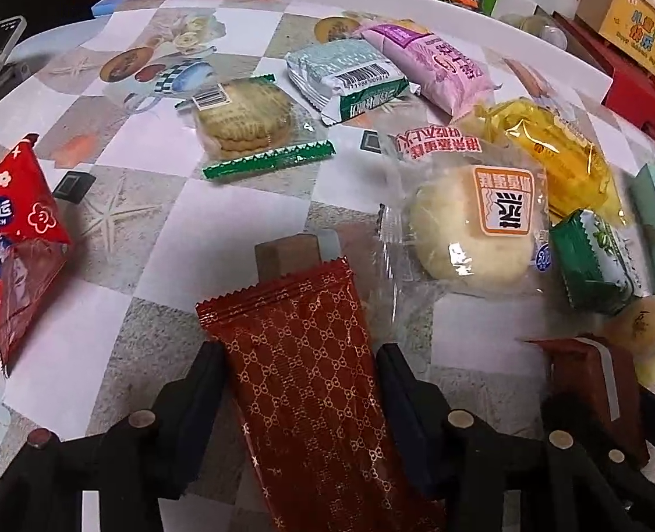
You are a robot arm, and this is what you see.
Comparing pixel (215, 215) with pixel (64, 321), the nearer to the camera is pixel (64, 321).
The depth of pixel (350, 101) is 7.6 inches.
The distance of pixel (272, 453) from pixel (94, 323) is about 3.4 inches.
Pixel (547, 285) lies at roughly 6.3 inches from the camera.
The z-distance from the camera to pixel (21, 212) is 3.9 inches.
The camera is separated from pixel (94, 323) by 4.8 inches.
